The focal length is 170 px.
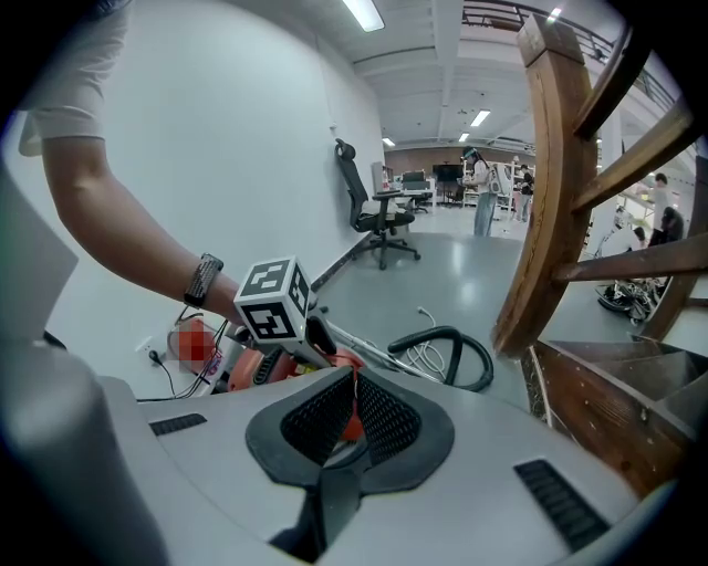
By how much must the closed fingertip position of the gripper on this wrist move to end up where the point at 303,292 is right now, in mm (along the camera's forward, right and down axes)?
(97, -60, -42)

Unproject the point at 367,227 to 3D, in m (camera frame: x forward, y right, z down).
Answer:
(1.407, 0.093, -0.491)

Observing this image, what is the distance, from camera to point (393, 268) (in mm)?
1465

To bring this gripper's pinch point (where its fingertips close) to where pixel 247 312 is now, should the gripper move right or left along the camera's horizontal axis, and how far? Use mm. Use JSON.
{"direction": "left", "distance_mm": 110}

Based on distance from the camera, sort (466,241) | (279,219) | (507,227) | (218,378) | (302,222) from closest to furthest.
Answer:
(218,378), (279,219), (302,222), (466,241), (507,227)

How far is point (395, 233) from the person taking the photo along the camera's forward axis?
1.559 metres

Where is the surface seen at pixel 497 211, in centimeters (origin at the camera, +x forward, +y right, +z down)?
(390.1, 416.8, -215.2)

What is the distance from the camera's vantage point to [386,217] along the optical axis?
127.8 cm

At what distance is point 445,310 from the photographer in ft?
3.089

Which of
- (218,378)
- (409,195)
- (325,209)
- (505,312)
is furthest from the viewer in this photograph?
(409,195)

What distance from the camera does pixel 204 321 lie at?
54.0 cm

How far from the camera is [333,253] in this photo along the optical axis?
4.761ft

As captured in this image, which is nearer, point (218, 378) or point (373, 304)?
point (218, 378)

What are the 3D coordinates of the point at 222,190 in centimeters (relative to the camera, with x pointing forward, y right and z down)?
(55.3, -57.9, -40.2)

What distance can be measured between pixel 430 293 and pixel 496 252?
121.3cm

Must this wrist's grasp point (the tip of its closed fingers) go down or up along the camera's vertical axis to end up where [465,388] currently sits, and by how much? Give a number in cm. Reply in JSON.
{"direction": "down", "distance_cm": 33.4}

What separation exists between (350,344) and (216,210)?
2.860ft

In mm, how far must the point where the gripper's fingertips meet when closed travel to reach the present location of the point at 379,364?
694

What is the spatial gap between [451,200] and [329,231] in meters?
6.011

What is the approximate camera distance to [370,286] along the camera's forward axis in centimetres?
125.1

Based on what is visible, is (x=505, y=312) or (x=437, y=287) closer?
(x=505, y=312)

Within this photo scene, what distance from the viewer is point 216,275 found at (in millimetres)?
193

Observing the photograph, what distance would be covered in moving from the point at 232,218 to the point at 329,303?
764 mm

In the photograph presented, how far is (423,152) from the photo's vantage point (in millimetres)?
4709

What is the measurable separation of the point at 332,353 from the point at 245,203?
0.794 metres

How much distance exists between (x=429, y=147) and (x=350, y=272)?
609.6 cm

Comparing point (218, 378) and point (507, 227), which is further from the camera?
point (507, 227)
